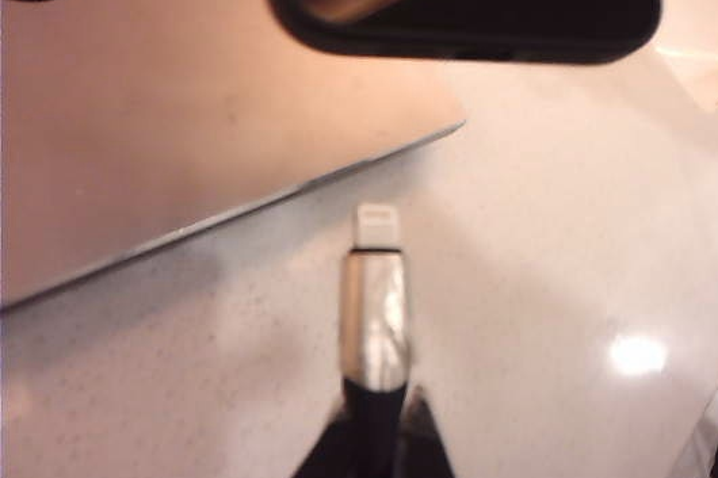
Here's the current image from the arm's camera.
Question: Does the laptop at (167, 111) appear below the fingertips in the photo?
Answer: No.

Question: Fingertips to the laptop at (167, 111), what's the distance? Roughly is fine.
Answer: My estimate: 16 centimetres.

